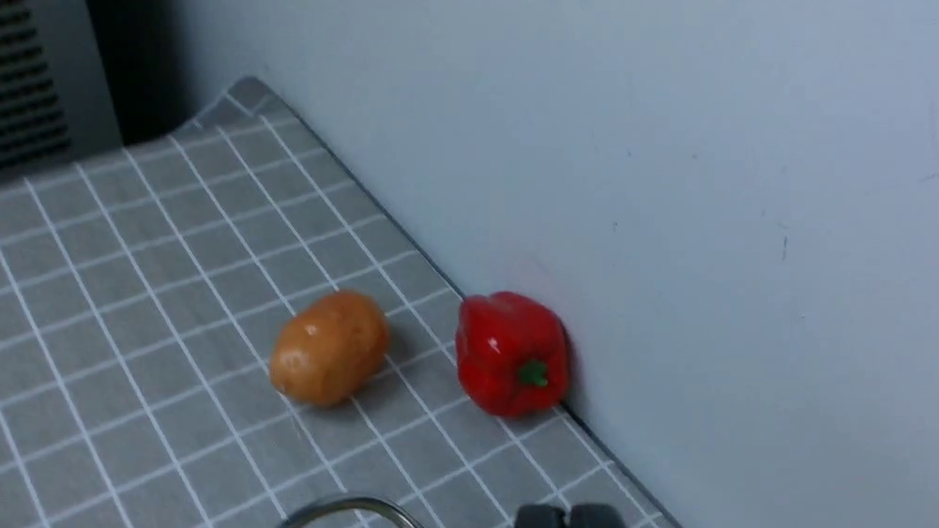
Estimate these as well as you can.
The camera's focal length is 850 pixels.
Q: If the photo were cut along a vertical line running between the pepper at [513, 354] and the potato, which piece would hold the potato, the left or right one?
A: left
Q: If the potato and the pepper at [513, 354] were swept rightward together in the camera's view, which of the potato or the pepper at [513, 354] would be at the back, liable to be bumped from behind?
A: the potato
